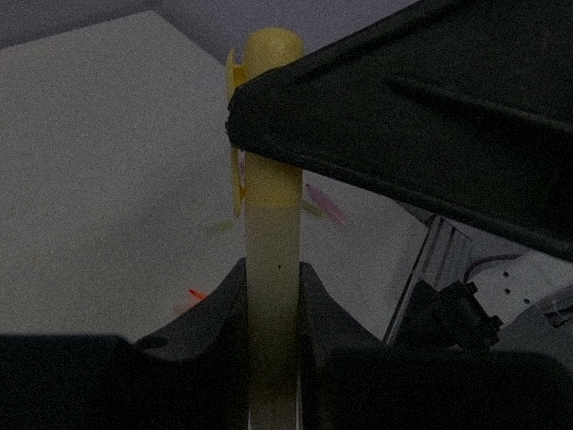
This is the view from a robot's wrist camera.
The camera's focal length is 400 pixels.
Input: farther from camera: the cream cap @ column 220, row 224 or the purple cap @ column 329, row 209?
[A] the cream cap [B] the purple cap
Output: [B] the purple cap
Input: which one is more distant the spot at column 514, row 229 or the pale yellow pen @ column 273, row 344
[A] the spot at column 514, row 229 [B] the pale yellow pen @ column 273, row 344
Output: [B] the pale yellow pen @ column 273, row 344
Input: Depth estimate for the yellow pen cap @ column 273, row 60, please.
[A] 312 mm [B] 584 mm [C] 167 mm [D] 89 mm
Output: [D] 89 mm
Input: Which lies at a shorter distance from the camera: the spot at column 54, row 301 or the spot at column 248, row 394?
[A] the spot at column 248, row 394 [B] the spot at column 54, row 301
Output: [A] the spot at column 248, row 394
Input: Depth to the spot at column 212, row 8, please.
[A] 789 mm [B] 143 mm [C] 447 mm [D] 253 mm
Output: [A] 789 mm
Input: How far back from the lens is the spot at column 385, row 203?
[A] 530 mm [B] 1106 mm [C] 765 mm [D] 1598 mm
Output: [C] 765 mm
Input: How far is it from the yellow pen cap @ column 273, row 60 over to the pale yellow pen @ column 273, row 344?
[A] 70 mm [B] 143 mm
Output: [A] 70 mm
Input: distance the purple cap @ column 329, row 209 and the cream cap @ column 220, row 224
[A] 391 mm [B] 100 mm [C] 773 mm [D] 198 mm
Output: [D] 198 mm
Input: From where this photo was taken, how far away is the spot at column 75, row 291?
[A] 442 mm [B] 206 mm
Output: [A] 442 mm
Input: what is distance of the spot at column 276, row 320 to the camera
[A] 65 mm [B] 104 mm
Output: [B] 104 mm
